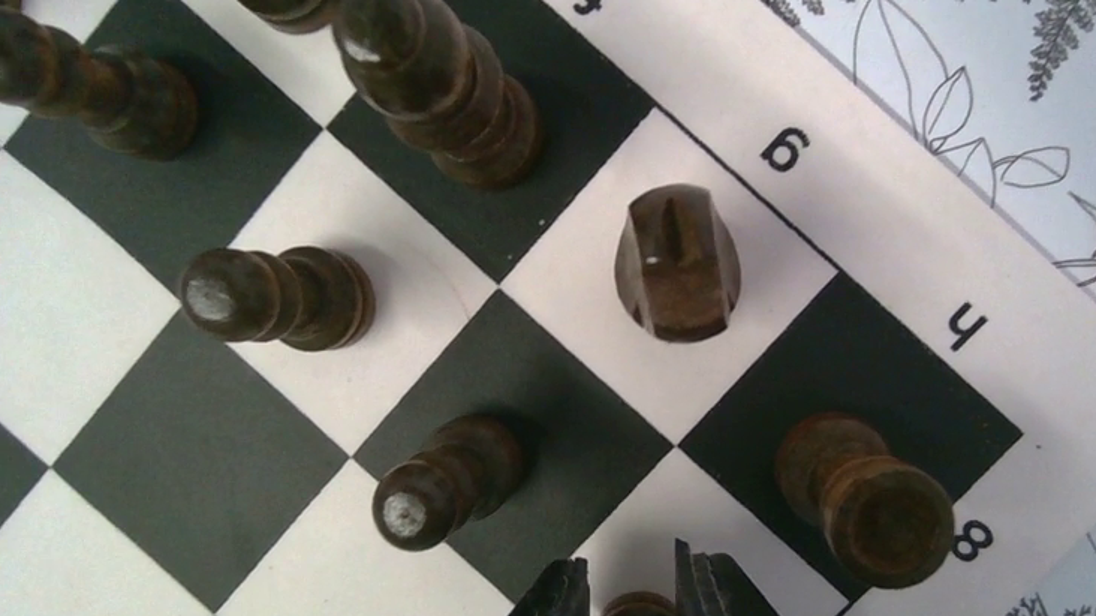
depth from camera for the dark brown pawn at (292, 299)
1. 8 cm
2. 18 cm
1
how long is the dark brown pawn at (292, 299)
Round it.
3 cm.
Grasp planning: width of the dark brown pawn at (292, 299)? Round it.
1 cm.
